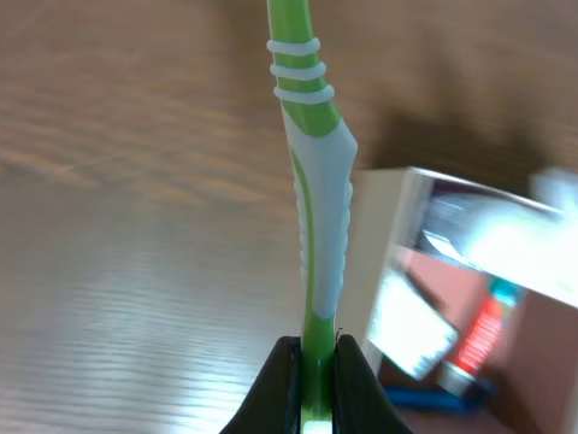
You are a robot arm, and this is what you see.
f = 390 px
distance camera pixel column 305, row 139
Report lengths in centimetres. 7.8 cm
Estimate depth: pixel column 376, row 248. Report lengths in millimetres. 268 mm
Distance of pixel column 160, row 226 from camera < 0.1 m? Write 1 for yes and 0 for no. 0
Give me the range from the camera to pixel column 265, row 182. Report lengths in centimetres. 30.7 cm
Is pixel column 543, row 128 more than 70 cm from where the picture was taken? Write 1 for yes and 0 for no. 0
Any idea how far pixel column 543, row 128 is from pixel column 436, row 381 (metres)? 0.256 m
